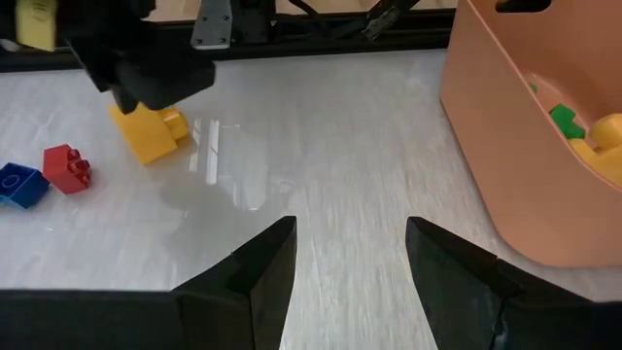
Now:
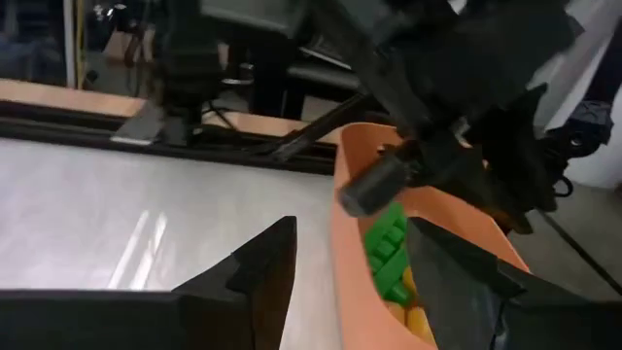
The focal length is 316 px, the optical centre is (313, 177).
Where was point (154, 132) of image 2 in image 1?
[227, 33]
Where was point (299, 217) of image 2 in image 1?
[405, 99]
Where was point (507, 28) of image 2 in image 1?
moved
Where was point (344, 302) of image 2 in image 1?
[489, 178]
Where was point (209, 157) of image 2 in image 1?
[291, 51]
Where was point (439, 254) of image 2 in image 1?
on the gripper
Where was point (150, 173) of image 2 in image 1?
[239, 78]
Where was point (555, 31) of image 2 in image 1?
moved
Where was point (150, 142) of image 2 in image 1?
[227, 45]
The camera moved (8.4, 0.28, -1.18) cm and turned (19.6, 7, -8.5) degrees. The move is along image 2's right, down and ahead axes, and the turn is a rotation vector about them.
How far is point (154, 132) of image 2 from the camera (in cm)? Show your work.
In image 1: (227, 33)
Lens distortion: small
With the camera's turn undone = (227, 33) rotated by (-19.6, -7, 8.5) degrees = (208, 134)
Parallax in x = 208 - 154 = 54 px
Pixels from centre = 208 - 313 = -105 px
Depth = (focal length * move right - pixels from centre * move ahead) / parallax = (316 * 8.4 - (-105) * (-1.18)) / 54 = (2654.4 - 123.9) / 54 = 2530.5 / 54 = 46.9 cm
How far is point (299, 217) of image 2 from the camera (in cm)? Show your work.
In image 1: (405, 99)
Lens distortion: small
With the camera's turn undone = (405, 99) rotated by (-19.6, -7, 8.5) degrees = (365, 220)
Parallax in x = 365 - 299 = 66 px
Pixels from centre = 365 - 313 = 52 px
Depth = (focal length * move right - pixels from centre * move ahead) / parallax = (316 * 8.4 - 52 * (-1.18)) / 66 = (2654.4 - (-61.36)) / 66 = 2715.76 / 66 = 41.1 cm
